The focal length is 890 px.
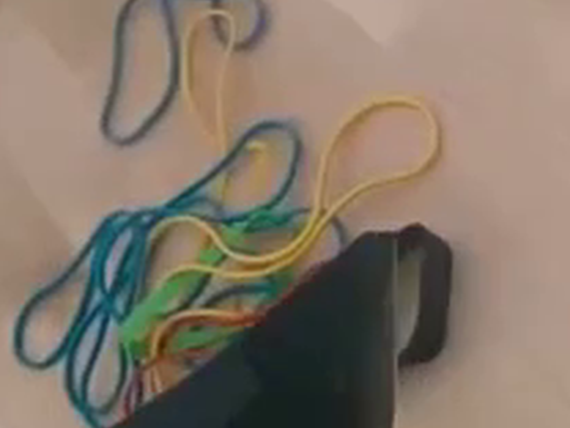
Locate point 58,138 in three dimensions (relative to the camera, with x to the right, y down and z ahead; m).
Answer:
(-0.094, -0.033, 0.397)

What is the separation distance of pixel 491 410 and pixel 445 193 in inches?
2.81

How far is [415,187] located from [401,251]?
33 mm

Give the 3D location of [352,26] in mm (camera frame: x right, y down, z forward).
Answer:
(26, -71, 332)

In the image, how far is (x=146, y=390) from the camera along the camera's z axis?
1.101 ft

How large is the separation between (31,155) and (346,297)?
1.108 feet

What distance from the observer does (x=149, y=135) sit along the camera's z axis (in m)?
0.371

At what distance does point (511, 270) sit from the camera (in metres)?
0.276

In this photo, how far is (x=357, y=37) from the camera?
0.329 meters

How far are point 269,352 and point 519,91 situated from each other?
0.766 ft

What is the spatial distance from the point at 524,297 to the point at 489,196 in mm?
36

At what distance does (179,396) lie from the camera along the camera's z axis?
2.75 inches

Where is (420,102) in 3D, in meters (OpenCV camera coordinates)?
(0.048, -0.039, 0.307)

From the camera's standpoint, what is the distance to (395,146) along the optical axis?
0.309 metres

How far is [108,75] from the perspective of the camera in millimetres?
392

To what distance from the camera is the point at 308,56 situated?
1.113 ft

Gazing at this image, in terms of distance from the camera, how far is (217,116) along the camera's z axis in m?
0.353
